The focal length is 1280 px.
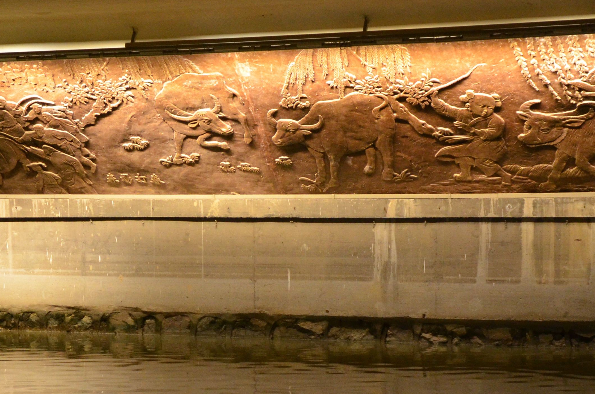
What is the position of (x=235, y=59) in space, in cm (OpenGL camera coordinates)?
(-76, 166, -1569)

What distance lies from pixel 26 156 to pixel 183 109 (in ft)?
8.51

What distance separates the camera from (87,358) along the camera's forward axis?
1374cm

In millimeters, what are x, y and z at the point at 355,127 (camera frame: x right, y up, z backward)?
(703, 843, -15878)

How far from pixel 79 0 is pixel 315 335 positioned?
16.4ft

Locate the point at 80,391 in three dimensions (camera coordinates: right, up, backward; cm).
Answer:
(-193, -173, -1124)

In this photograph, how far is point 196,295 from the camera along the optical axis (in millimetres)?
16463

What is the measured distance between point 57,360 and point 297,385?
3193mm

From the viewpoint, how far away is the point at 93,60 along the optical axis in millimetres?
16265

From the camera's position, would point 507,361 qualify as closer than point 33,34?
Yes

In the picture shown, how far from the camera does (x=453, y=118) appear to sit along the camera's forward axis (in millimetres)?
15430

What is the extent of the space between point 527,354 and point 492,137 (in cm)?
274

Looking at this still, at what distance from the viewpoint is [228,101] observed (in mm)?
16137

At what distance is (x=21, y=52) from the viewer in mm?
16474

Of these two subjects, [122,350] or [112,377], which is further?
[122,350]

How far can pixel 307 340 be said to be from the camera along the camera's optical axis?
15615mm

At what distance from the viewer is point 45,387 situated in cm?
1148

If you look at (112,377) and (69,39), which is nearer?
(112,377)

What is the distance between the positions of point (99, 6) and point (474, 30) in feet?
13.8

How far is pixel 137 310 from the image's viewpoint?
54.8ft

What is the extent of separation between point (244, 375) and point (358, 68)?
457 centimetres
